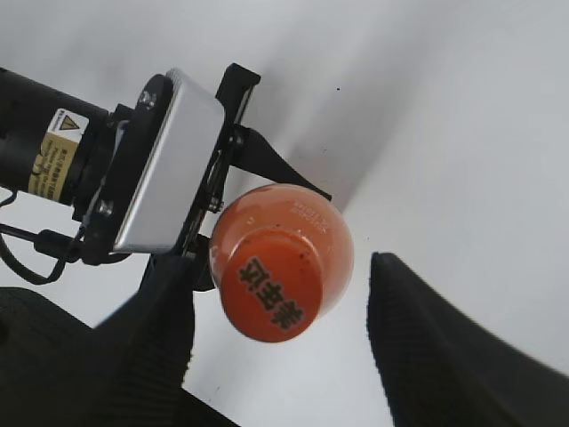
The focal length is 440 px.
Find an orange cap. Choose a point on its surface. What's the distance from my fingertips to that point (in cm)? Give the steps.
Where the fingertips would meet: at (282, 288), depth ≈ 12.1 cm
Orange cap: at (271, 280), depth ≈ 12.5 cm
Ahead = object depth - fingertip depth = 12.5 - 12.1 = 0.4 cm
Right of the fingertips ≈ -0.3 cm
Down from the fingertips ≈ -0.2 cm
Straight-line distance = √(ahead² + right² + down²) = √(0.4² + (-0.3)² + (-0.2)²) = 0.5 cm
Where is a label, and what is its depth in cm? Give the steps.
Location: (68, 126)
Edge pixels: (40, 196), (72, 113)
Size in the image = √((72 - 40)² + (196 - 113)²) = 89 px
Physical size ≈ 4.6 cm
Depth = focal length · physical size / size in the image = 440 · 4.6 / 89 = 22.7 cm
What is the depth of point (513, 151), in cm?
34.8
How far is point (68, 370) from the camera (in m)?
0.07
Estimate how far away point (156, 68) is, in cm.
37.3
